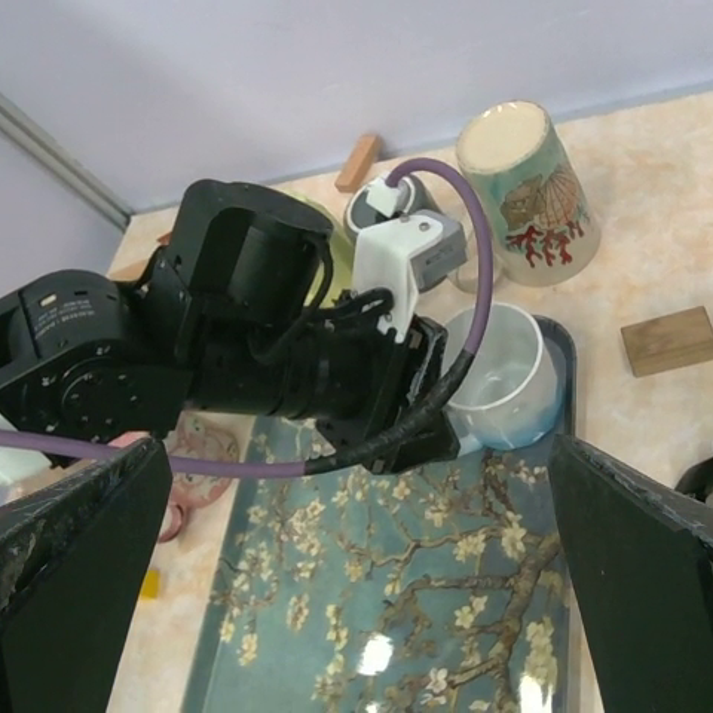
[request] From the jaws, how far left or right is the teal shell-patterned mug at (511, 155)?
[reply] 10.6 cm to the right
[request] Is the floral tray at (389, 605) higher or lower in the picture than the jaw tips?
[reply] lower
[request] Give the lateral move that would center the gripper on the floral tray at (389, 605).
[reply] 1.6 cm to the right
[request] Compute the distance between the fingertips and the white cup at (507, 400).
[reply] 29.8 cm
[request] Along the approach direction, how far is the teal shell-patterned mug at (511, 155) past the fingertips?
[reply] 34.0 cm
